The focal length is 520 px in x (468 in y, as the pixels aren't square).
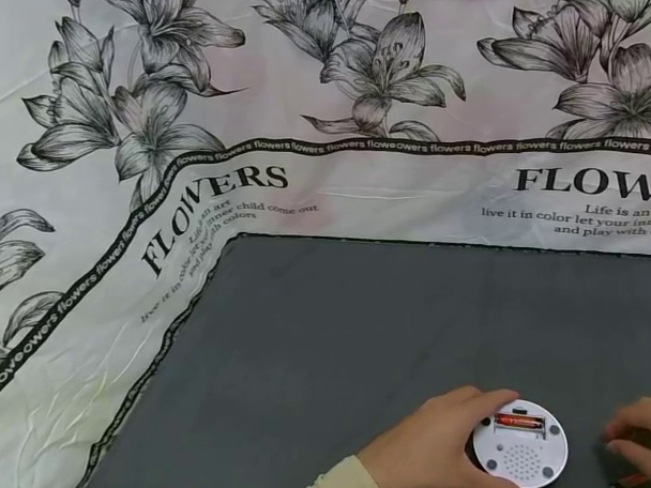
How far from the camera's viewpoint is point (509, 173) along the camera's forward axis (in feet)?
2.16

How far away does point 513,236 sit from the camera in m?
0.74

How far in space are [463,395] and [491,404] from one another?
3.0 centimetres

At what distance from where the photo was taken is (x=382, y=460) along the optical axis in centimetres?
46.3

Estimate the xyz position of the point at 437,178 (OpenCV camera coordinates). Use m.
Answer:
(0.155, -0.101, 0.697)

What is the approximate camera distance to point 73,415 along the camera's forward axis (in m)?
0.56

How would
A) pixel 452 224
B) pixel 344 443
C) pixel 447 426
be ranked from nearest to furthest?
1. pixel 447 426
2. pixel 344 443
3. pixel 452 224

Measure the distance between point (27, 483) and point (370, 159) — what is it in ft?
1.68

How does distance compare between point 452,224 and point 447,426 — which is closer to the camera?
point 447,426

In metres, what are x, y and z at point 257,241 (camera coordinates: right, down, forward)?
(-0.110, -0.007, 0.880)

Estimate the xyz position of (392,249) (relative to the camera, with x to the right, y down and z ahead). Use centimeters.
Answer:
(10.6, 0.9, 80.8)

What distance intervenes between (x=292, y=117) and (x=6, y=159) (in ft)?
1.09

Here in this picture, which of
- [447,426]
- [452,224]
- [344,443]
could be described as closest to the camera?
[447,426]

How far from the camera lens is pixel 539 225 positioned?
707mm

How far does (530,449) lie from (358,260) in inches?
15.05

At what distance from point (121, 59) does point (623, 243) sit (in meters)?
0.68

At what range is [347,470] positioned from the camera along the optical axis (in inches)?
18.33

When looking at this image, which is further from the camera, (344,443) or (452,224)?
(452,224)

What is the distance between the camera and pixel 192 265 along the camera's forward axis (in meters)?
0.76

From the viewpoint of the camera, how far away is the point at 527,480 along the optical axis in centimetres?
48.6

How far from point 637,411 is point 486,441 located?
0.15 meters

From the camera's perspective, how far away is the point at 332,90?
2.043 feet
